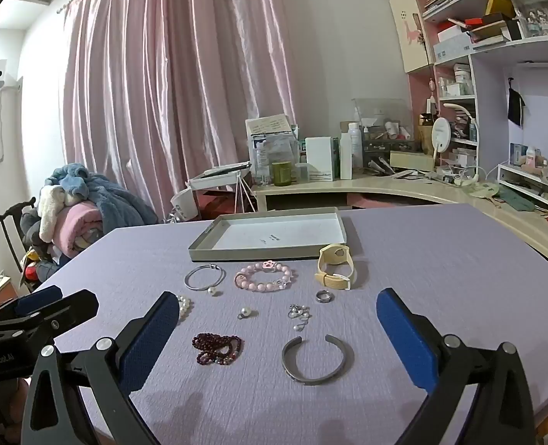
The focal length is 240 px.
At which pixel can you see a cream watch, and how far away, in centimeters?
(335, 267), 37.3 centimeters

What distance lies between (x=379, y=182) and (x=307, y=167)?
0.309 m

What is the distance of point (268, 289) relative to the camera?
0.338 m

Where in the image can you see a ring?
(324, 296)

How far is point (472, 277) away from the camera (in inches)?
10.65

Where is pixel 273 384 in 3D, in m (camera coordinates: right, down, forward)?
(-0.001, 0.159, 0.195)

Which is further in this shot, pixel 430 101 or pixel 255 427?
pixel 430 101

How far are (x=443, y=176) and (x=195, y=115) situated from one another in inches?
50.28

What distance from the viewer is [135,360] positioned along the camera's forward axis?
6.3 cm

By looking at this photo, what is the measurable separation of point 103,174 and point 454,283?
177.7cm

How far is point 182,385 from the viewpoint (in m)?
0.195

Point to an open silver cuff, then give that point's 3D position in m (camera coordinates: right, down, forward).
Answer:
(314, 361), at (0.041, 0.145, 0.216)

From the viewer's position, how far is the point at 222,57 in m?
1.057

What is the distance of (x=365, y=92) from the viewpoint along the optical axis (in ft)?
3.646

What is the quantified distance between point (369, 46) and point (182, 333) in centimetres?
152.0

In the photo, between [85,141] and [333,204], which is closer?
[333,204]

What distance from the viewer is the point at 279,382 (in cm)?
19.7

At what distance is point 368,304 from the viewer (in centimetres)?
28.2

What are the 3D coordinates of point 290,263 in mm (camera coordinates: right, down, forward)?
(28, 70, 405)

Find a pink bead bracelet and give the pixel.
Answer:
(264, 278)

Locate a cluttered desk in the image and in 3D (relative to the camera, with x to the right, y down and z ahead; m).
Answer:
(395, 189), at (0.445, -0.121, 0.792)

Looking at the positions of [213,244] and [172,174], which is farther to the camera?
[172,174]

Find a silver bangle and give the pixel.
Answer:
(204, 277)
